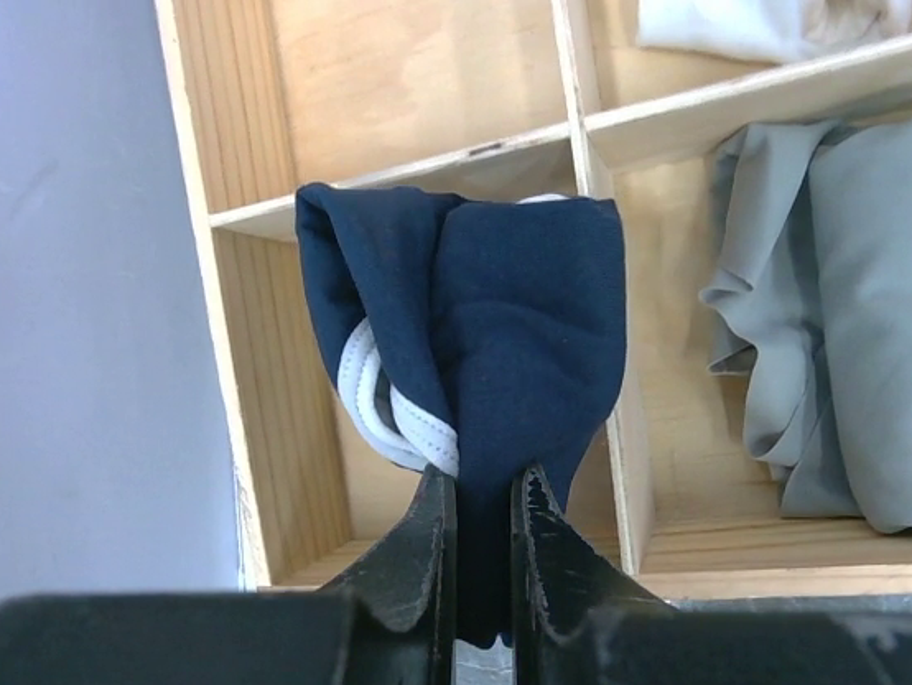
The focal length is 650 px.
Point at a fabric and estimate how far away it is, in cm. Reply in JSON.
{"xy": [848, 288], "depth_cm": 15.3}
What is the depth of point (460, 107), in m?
0.205
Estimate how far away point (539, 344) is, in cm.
14.3
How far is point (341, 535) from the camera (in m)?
0.218
